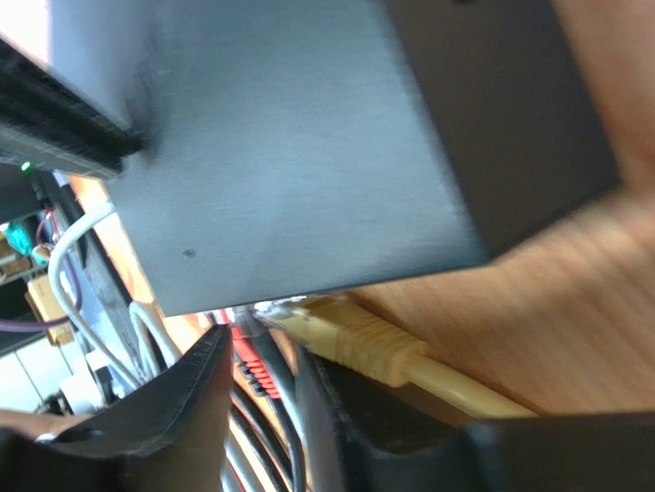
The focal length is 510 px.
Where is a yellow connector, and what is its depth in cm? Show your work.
Position in the image: (340, 330)
Edges: (393, 387), (414, 338)
Size in the image = sqrt((414 - 393)**2 + (387 - 338)**2) = 53 px
Actual size ~ 1.1 cm
Depth = focal length * actual size / size in the image = 510 * 1.1 / 53 = 10.6 cm
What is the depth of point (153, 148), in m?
0.120
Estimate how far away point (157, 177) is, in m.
0.124
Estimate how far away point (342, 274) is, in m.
0.073
